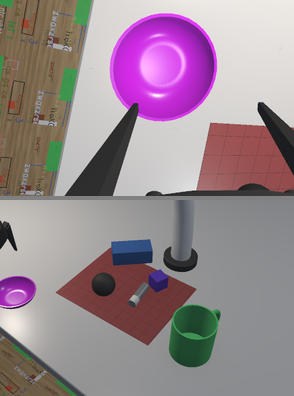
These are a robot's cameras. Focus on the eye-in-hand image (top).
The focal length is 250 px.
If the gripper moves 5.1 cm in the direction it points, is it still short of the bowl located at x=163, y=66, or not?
Yes
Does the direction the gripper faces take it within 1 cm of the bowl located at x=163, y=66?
No
